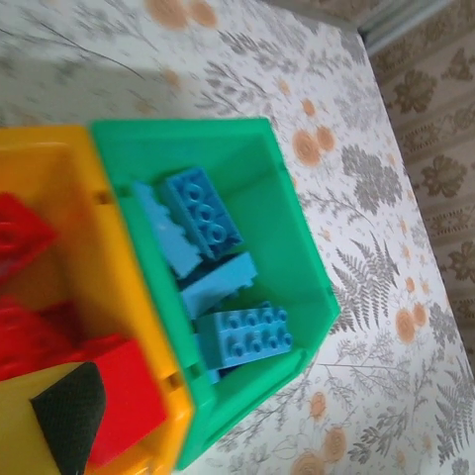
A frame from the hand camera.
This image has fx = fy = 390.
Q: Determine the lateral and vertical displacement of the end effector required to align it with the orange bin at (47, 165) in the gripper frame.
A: Left 108 millimeters, up 26 millimeters
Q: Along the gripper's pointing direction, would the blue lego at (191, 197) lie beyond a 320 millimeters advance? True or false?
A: False
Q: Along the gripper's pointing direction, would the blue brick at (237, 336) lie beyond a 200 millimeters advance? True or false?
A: False
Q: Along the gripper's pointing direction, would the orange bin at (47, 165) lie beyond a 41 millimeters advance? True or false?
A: True
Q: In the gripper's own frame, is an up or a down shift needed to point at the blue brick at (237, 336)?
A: Down
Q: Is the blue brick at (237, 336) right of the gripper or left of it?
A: Left
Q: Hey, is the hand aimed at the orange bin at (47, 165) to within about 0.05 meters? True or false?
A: False
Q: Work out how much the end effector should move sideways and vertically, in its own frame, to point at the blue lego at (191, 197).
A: Left 66 millimeters, down 21 millimeters
